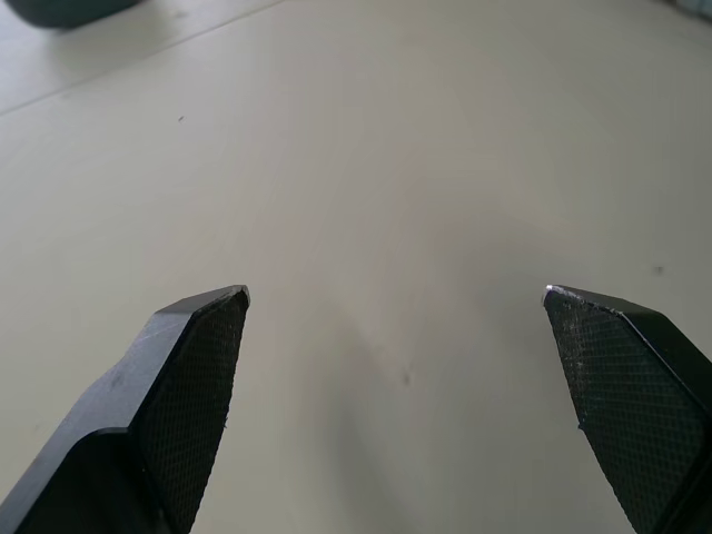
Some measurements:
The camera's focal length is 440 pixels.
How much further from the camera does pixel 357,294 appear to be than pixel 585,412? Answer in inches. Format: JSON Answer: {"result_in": 3.1}
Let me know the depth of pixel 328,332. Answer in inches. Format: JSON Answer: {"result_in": 6.1}
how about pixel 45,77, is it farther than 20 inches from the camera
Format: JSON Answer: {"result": false}
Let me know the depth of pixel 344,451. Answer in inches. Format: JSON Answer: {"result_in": 5.1}
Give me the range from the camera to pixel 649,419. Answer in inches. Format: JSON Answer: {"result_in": 2.6}
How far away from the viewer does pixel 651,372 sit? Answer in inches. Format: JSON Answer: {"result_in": 2.6}
